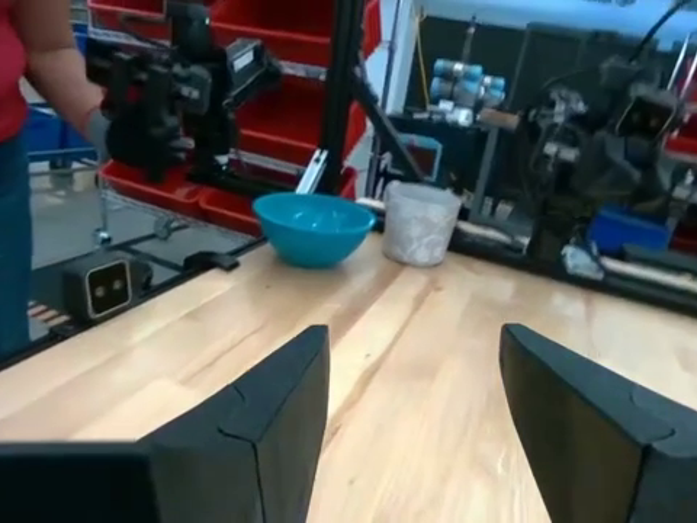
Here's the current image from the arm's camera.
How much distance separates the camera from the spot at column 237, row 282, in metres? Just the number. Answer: 0.523
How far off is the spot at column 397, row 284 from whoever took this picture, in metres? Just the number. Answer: 0.579
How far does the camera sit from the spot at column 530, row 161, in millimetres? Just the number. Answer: 505
